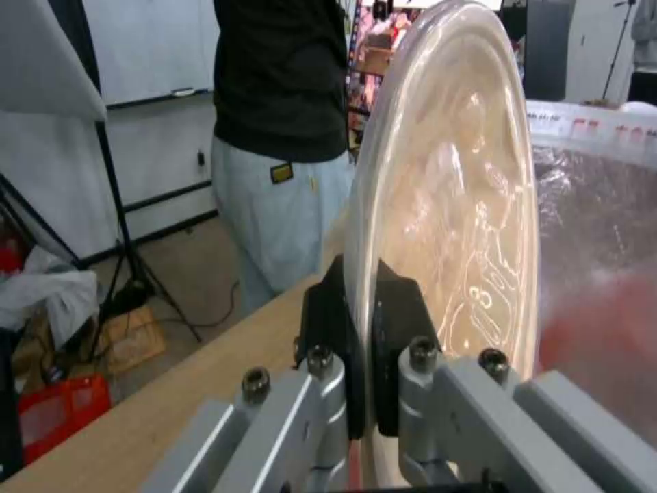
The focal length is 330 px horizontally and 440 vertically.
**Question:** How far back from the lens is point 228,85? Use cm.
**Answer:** 70.3

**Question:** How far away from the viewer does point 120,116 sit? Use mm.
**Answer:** 2040

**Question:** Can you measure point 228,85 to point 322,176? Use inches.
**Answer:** 9.7

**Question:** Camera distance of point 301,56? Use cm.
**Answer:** 67.2

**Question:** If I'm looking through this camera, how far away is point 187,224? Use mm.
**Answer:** 2485

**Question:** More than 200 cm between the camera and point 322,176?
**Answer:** No.

